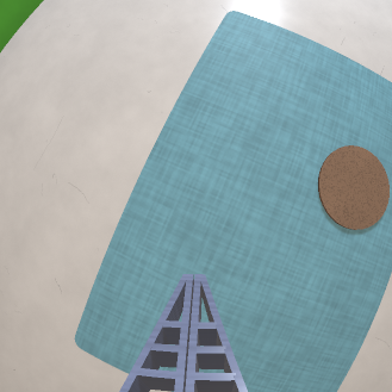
Operator: Give the straight-line distance between the coaster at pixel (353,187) and the tool tip. I need it in centimetres. No need to be exact.
Robot: 23 centimetres
